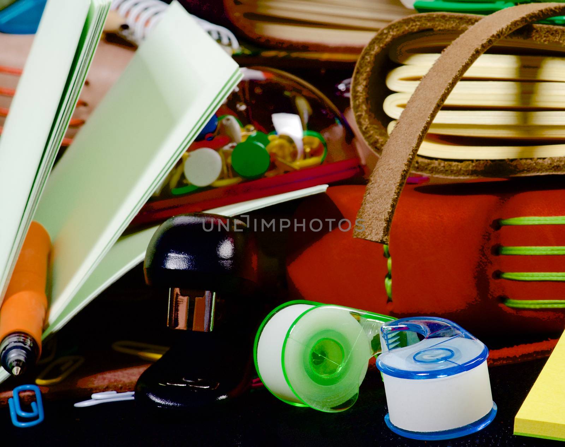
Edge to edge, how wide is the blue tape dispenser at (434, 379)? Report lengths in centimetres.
3.1 cm
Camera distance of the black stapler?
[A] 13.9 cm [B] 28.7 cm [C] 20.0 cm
C
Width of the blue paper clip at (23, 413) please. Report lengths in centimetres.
0.9 cm
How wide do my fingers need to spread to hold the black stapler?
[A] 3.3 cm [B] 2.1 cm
A
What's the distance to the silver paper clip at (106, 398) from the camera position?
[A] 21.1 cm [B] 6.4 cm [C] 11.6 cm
A
